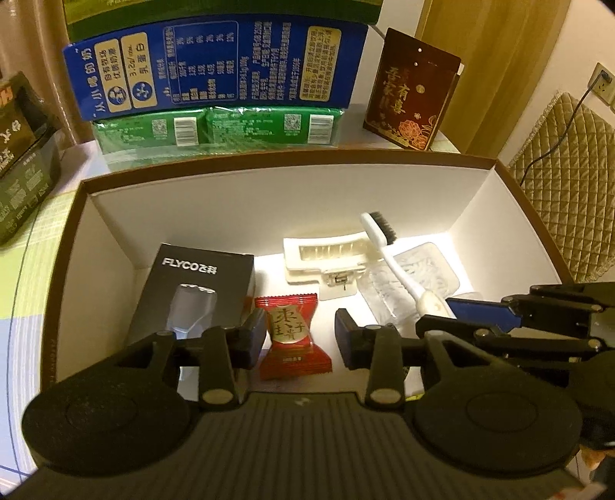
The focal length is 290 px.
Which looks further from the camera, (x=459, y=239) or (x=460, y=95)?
(x=460, y=95)

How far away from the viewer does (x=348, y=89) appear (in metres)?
0.24

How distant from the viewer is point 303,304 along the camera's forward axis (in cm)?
23.0

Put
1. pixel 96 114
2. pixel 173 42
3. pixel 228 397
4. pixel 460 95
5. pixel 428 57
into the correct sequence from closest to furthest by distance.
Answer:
1. pixel 228 397
2. pixel 173 42
3. pixel 96 114
4. pixel 428 57
5. pixel 460 95

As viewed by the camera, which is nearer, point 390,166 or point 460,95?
point 390,166

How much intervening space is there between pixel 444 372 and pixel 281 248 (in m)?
0.21

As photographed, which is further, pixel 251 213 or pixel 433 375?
pixel 251 213

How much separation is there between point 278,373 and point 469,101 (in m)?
0.68

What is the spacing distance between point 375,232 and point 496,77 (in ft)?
2.05

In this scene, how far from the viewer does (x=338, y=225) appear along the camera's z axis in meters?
0.25

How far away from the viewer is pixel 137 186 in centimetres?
16.5

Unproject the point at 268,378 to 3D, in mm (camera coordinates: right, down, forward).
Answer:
(-24, 97, 191)

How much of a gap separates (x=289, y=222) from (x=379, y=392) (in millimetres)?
182

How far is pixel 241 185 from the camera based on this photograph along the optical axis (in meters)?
0.19

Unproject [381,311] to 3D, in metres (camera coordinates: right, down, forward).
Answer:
(0.066, 0.056, 0.229)

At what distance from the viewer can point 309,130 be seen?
0.27 metres

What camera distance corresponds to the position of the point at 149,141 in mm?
251

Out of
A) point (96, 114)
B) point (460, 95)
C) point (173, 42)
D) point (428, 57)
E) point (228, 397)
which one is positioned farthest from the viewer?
point (460, 95)

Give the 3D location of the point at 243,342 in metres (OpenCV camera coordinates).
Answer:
(-0.023, 0.038, 0.104)

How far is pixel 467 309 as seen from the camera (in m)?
0.16

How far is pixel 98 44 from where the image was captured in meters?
0.16

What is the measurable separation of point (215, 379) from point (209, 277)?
142 millimetres

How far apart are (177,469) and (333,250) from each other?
22.4 centimetres
